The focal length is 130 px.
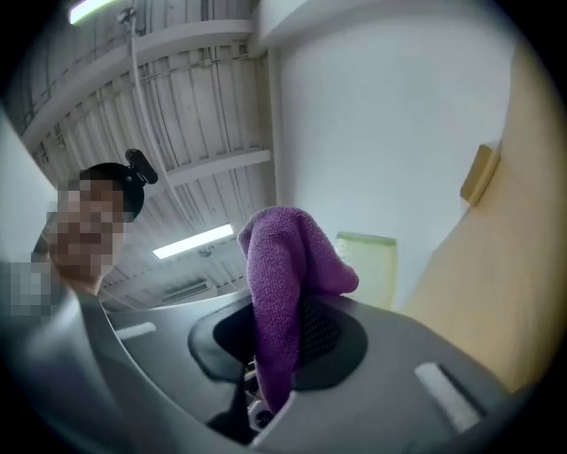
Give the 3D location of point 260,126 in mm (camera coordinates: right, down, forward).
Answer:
(-266, -1277, 1581)

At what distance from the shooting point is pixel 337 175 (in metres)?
1.04

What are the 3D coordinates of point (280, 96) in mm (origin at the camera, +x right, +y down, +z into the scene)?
(-4, -1370, 1158)

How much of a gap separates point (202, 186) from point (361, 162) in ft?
6.34

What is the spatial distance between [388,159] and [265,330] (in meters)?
0.95

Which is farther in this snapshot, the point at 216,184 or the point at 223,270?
the point at 223,270

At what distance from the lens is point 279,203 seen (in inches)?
83.57

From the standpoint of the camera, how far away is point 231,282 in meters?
3.35

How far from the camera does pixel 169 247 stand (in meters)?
1.45

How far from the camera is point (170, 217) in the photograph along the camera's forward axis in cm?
174.5

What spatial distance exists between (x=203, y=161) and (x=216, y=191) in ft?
1.73

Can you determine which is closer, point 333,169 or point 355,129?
point 355,129

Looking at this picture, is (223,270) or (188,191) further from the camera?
(223,270)

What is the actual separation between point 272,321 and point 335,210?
1266 millimetres

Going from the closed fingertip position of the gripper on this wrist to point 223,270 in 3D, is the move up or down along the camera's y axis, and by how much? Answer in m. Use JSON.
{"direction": "down", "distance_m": 1.118}

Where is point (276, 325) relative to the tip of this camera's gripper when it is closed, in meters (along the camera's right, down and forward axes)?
(0.005, 0.006, -0.041)

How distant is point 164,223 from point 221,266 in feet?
5.23

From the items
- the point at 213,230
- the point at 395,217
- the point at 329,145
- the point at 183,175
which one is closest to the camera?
the point at 395,217

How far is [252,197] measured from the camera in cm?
226.2

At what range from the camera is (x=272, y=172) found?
1833 mm

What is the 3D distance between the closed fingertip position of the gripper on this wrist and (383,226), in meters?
1.02

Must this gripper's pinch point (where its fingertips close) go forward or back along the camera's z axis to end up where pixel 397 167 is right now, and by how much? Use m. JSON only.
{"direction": "forward", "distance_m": 0.490}

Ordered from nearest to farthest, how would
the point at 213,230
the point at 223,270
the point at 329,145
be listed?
the point at 329,145 < the point at 213,230 < the point at 223,270

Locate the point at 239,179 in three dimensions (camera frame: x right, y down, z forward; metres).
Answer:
(-0.627, -0.642, 1.963)

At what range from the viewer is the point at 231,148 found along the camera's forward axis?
1630 millimetres

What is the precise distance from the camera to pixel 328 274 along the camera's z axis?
0.09m

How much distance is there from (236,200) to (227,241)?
938mm
